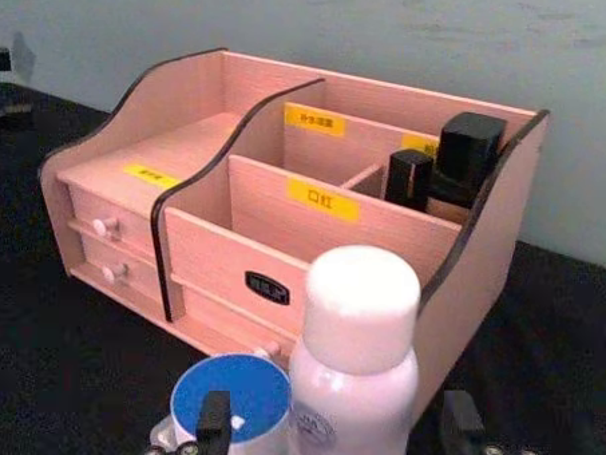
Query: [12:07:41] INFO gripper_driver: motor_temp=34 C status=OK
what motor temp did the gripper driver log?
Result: 34 C
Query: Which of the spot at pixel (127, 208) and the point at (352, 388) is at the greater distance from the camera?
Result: The spot at pixel (127, 208).
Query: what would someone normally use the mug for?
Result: Drinking hot or cold drinks
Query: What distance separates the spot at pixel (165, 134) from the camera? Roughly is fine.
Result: Approximately 431 mm.
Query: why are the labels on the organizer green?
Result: They aren't green, they're yellow.
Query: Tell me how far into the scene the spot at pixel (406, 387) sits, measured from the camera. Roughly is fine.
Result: Approximately 164 mm.
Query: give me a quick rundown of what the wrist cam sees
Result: A light wooden desktop organizer with open compartments, small drawers and yellow labels sits on a black surface. A couple of black items are in its back right section, and a white bottle and a mug that's blue inside are in front of it. There's a plain pale wall behind.
